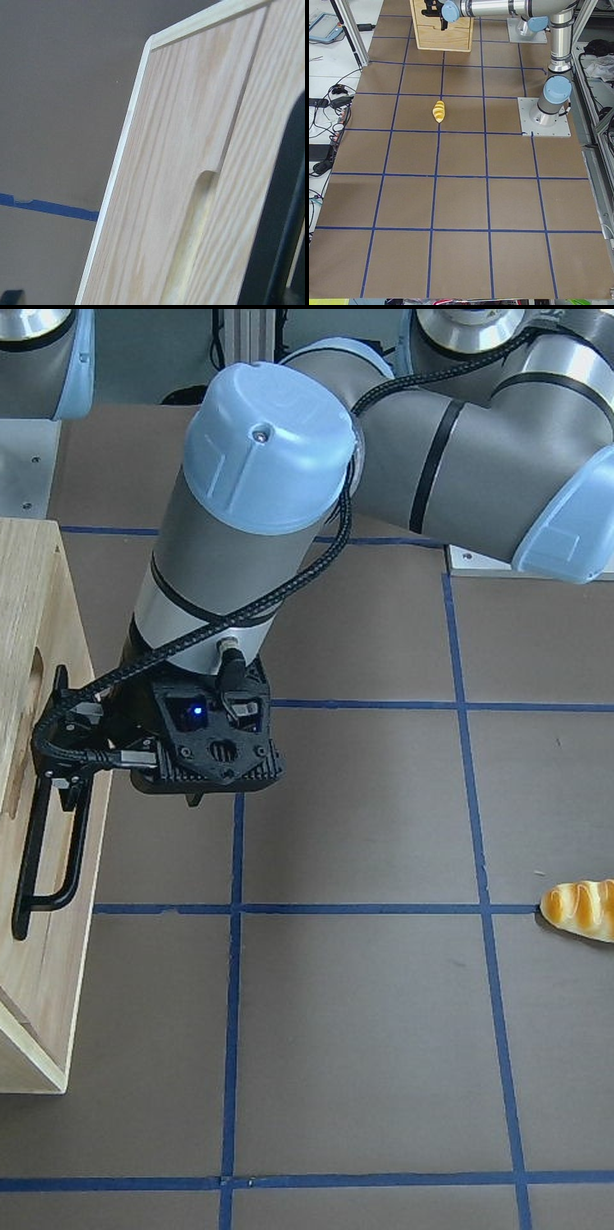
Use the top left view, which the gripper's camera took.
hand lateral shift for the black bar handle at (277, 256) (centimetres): 4.1 right
